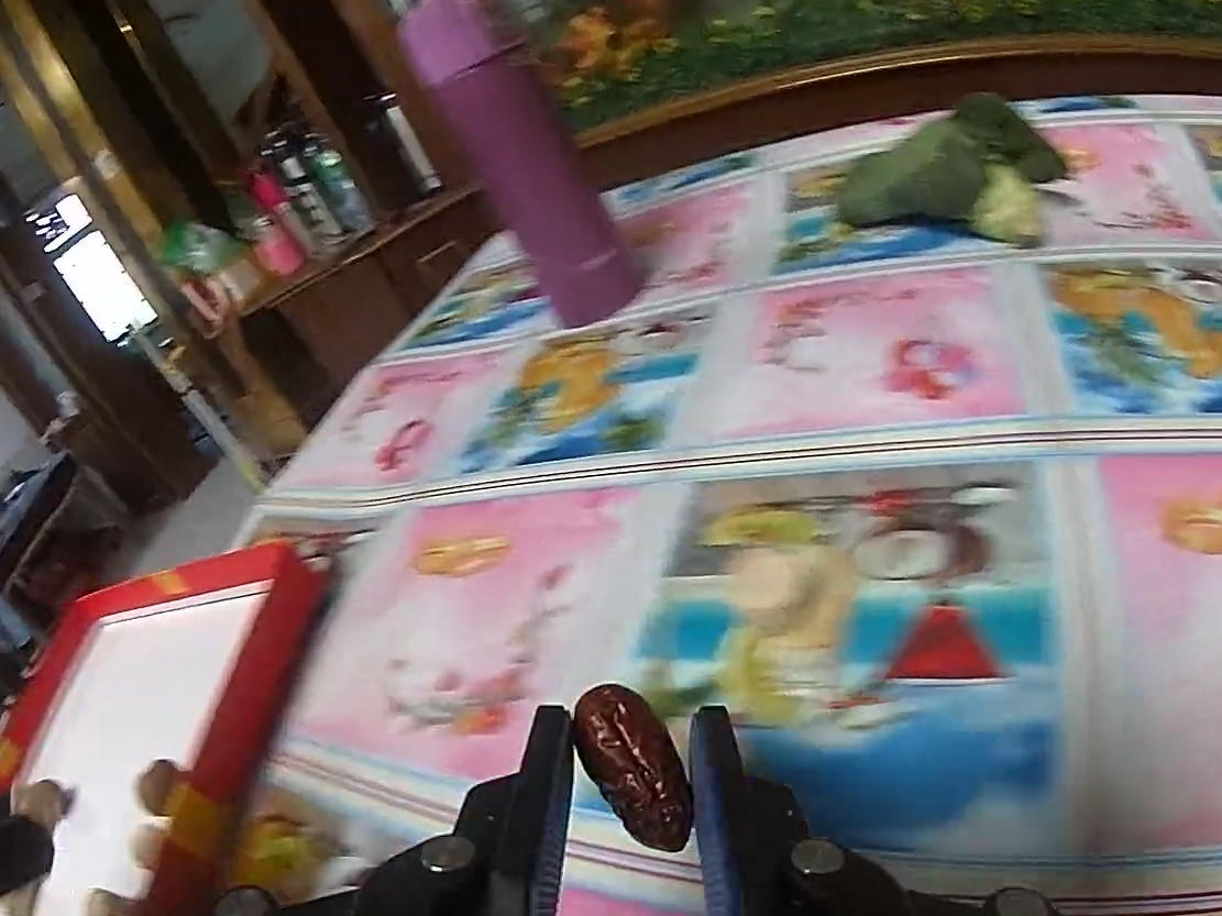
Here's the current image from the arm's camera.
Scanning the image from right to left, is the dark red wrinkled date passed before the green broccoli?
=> no
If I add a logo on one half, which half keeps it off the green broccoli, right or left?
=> left
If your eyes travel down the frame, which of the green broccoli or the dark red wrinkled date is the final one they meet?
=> the dark red wrinkled date
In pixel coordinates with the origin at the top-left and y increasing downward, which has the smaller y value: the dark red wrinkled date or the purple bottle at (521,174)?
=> the purple bottle
